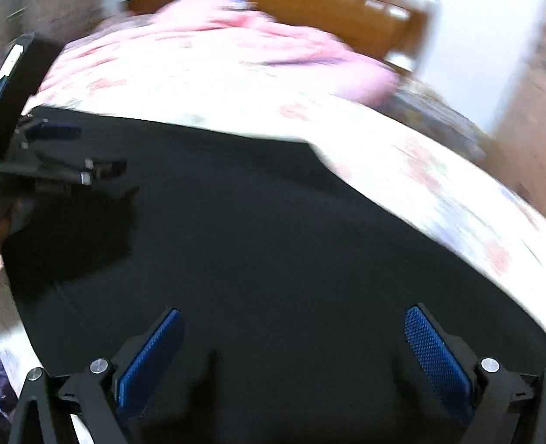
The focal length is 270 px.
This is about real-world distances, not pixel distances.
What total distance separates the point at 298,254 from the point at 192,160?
14.1 centimetres

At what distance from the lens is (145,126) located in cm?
28.2

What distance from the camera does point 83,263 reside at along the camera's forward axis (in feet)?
0.534

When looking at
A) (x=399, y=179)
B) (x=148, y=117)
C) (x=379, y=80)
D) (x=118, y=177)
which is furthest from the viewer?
(x=379, y=80)

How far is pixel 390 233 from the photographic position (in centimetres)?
19.5

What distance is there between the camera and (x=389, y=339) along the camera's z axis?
14.1 cm

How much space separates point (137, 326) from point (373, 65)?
146.0cm

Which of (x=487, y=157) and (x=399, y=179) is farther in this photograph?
(x=487, y=157)

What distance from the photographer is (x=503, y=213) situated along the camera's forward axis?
26.4 centimetres

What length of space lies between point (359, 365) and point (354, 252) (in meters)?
0.080

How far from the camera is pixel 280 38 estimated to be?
1038mm

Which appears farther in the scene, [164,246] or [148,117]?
[148,117]

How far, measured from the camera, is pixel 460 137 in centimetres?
104.7

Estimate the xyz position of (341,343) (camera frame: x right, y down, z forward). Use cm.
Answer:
(3.8, 7.0, 14.0)

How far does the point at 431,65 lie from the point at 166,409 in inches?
72.77

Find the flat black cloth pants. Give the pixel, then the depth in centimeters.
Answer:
(251, 229), 19.3 centimeters

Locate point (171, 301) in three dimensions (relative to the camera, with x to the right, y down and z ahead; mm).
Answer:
(-63, 48, 153)

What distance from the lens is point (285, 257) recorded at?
0.178m
